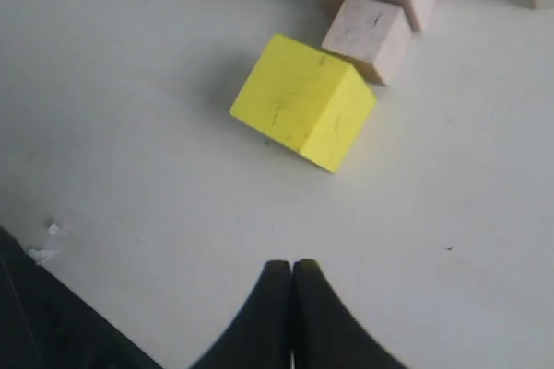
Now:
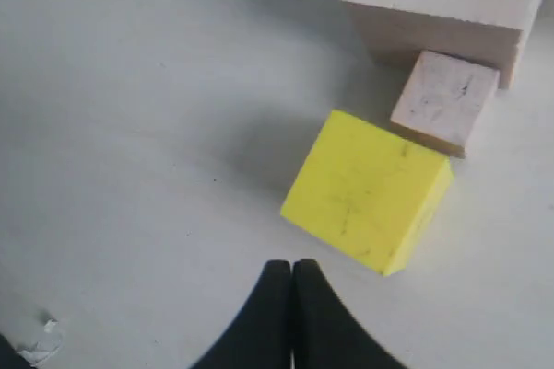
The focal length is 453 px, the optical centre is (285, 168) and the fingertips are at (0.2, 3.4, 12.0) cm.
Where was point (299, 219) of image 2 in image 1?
[242, 115]
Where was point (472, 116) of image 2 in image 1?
[379, 40]
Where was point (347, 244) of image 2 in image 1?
[276, 131]
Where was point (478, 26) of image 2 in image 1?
out of view
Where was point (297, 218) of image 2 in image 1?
[241, 114]
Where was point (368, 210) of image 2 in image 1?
[292, 105]
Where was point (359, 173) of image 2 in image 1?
[289, 79]
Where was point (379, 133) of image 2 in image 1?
[304, 49]
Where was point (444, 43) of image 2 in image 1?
out of view
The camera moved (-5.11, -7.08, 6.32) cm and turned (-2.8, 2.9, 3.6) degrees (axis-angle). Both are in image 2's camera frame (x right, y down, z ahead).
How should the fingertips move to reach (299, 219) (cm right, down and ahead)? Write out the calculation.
Match in image 1: (242, 115)
Lens distortion: small
Without the rotation = (242, 115) rotated by (2.8, -2.9, -3.6) degrees = (214, 96)
Shift in y = 96 − 219 = -123 px
Pixels from centre = 96 − 168 = -72 px
Depth = (focal length × move down − pixels from centre × move ahead) / shift = (453 × (-7.08) − (-72) × 6.32) / (-123) = (-3207.24 − (-455.04)) / (-123) = -2752.2 / (-123) = 22.4 cm
Right of the camera = (x − centre x) × depth / focal length = (299 − 285) × 22.4 / 453 = 0.7 cm
Down from the camera = (y − centre y) × depth / focal length = (219 − 168) × 22.4 / 453 = 2.5 cm
From the fingertips = (right, down, depth) − fingertips = (0.7, 2.5, 22.4) − (0.2, 3.4, 12.0) = (0.5, -0.9, 10.4) cm
Would closing now pinch that exact spot? no
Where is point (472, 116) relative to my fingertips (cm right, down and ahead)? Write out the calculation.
Match in image 1: (379, 40)
Lens distortion: small
Without the rotation = (379, 40) rotated by (2.8, -2.9, -3.6) degrees = (348, 12)
Shift in x = 348 − 472 = -124 px
Pixels from centre = 348 − 285 = 63 px
Depth = (focal length × move right − pixels from centre × move ahead) / shift = (453 × (-5.11) − 63 × 6.32) / (-124) = (-2314.83 − 398.16) / (-124) = -2712.99 / (-124) = 21.9 cm
Right of the camera = (x − centre x) × depth / focal length = (472 − 285) × 21.9 / 453 = 9.0 cm
Down from the camera = (y − centre y) × depth / focal length = (116 − 168) × 21.9 / 453 = -2.5 cm
From the fingertips = (right, down, depth) − fingertips = (9.0, -2.5, 21.9) − (0.2, 3.4, 12.0) = (8.8, -5.9, 9.9) cm
Would closing now pinch that exact spot? no
